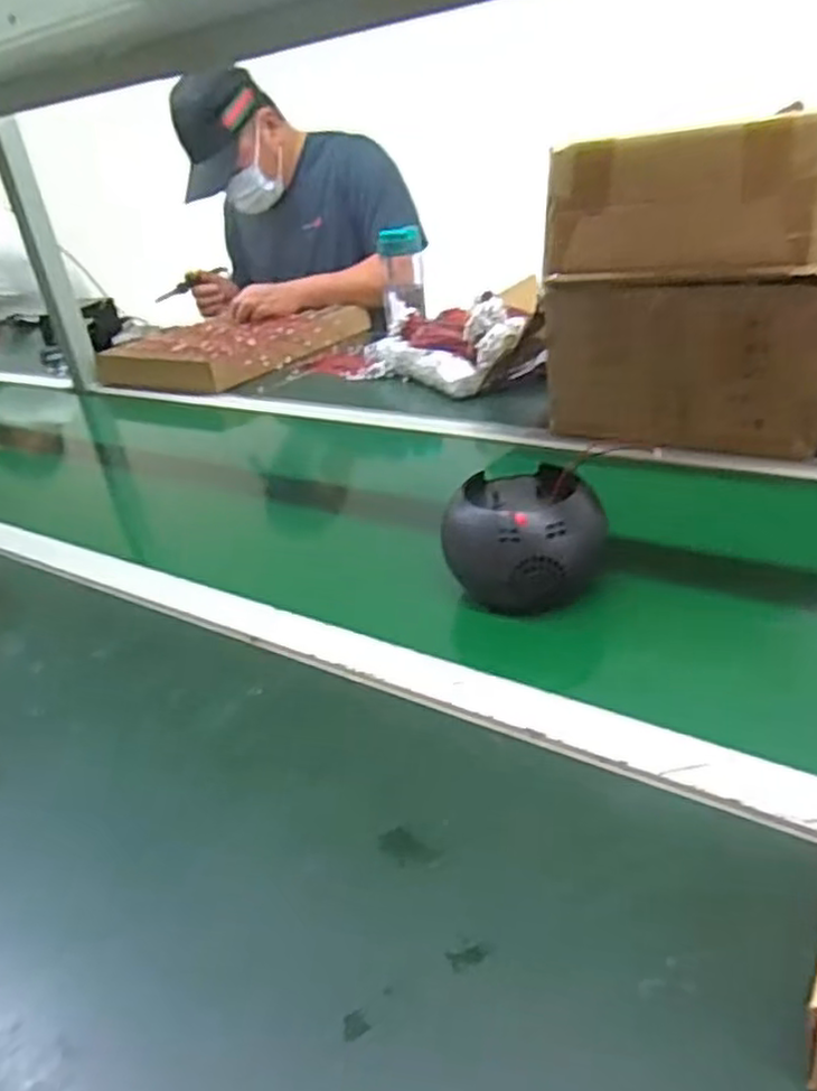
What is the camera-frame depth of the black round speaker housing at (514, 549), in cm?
65.1
